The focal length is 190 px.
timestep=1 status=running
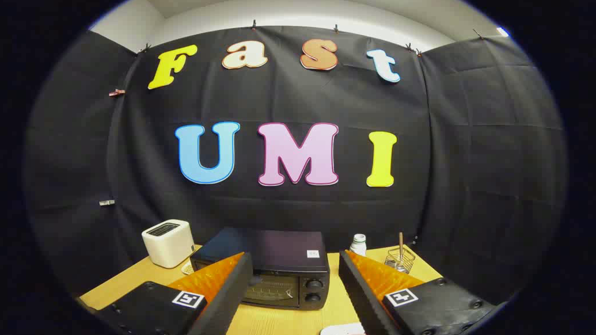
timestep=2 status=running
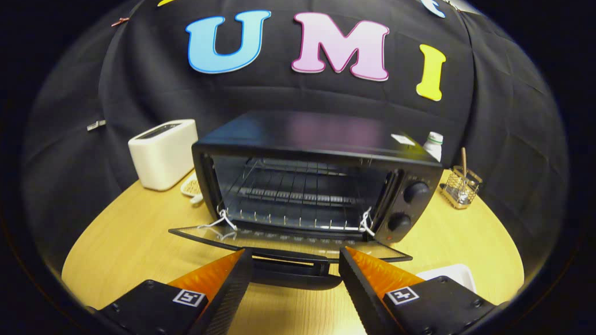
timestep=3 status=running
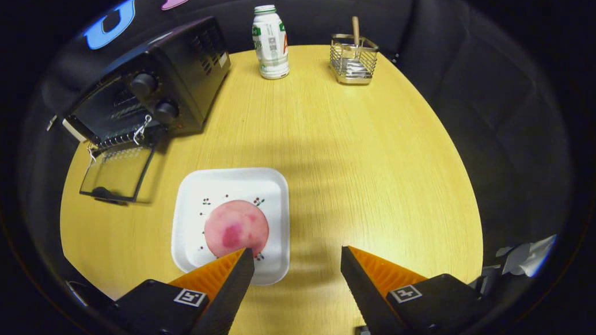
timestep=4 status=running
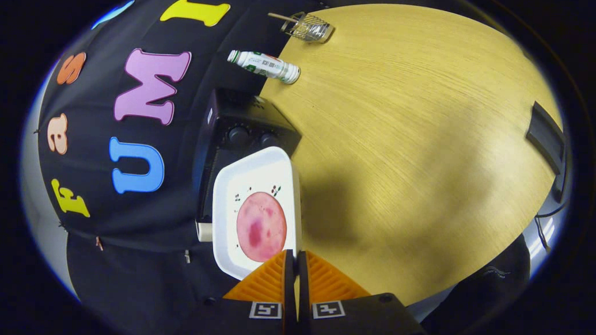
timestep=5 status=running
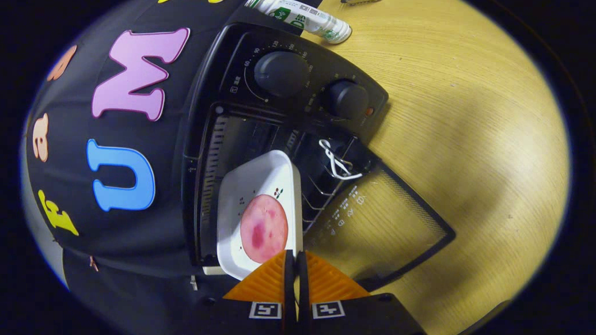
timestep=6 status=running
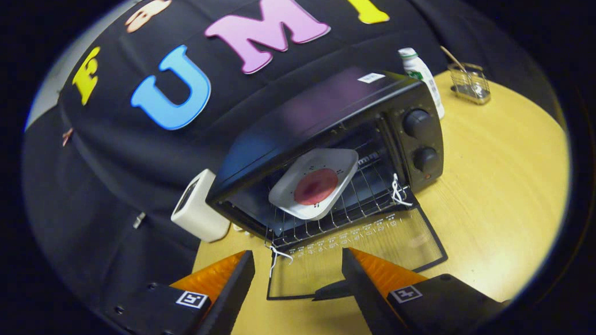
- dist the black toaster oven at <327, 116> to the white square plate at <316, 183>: 5.1 in
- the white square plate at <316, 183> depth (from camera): 11.6 in
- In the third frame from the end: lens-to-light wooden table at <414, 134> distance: 8.3 in
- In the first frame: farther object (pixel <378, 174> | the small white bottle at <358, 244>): pixel <378, 174>
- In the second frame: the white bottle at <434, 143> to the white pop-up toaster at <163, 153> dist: 25.3 in
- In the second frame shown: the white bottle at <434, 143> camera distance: 14.0 in
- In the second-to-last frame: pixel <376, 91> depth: 6.5 in
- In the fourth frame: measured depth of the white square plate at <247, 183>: 8.9 in
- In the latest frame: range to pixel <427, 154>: 7.8 in
